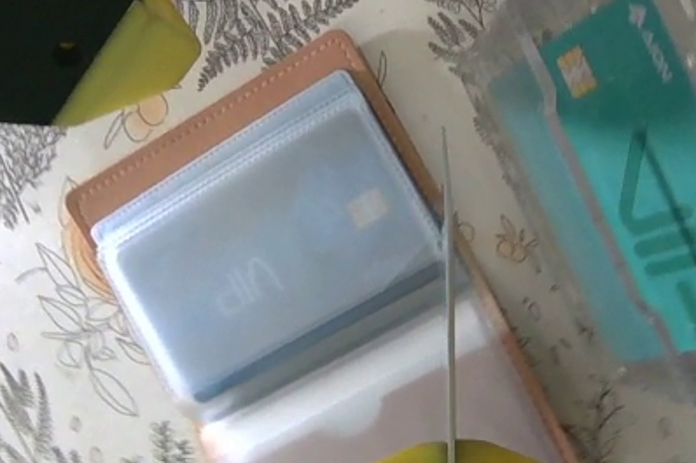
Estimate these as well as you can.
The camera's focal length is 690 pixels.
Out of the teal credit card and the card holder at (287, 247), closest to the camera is the teal credit card.
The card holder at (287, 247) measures 94 millimetres across.
